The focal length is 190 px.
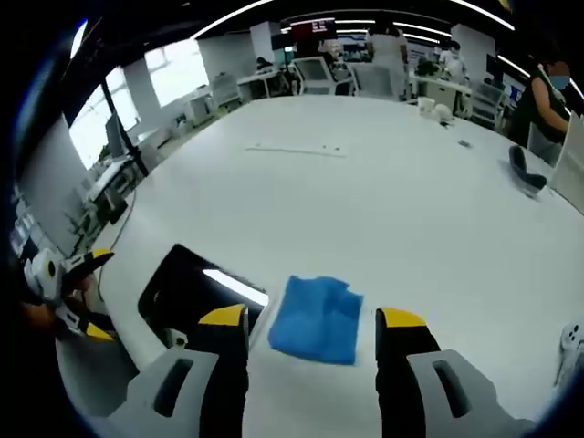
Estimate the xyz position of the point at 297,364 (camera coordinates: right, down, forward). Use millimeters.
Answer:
(-7, 156, 171)

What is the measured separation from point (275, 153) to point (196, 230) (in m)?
0.269

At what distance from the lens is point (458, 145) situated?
0.420m

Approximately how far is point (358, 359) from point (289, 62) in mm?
4446

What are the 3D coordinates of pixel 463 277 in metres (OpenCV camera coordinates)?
(0.224, 0.077, 0.195)

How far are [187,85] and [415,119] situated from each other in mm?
5364

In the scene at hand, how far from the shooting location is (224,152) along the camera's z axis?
53.1 centimetres

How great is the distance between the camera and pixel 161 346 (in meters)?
0.185

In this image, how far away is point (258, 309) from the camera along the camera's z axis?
0.216 meters

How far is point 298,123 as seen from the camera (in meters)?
0.590

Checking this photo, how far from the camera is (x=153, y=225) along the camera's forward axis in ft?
1.193

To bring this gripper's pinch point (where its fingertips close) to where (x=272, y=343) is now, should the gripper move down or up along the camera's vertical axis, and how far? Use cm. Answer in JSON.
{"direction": "down", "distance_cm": 7.6}

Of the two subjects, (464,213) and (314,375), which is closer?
(314,375)

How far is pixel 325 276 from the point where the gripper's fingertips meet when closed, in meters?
0.114

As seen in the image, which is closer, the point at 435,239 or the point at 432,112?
the point at 435,239

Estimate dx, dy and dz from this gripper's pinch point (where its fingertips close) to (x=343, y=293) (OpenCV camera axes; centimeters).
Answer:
(3.3, 2.3, 7.5)

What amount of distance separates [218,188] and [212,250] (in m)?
0.174

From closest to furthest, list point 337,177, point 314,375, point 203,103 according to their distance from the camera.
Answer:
point 314,375 < point 337,177 < point 203,103

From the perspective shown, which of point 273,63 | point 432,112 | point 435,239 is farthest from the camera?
point 273,63

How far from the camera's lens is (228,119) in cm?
80.8

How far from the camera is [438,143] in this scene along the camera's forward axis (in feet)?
1.401

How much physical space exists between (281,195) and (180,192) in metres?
0.301

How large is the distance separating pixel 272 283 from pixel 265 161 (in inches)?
12.12

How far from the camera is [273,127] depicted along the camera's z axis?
0.605 metres

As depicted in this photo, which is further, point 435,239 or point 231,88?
point 231,88

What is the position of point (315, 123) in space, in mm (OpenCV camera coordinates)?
(37, -328, 571)

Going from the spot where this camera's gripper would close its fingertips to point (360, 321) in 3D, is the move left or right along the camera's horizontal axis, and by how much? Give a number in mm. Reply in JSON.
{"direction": "right", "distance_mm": 54}
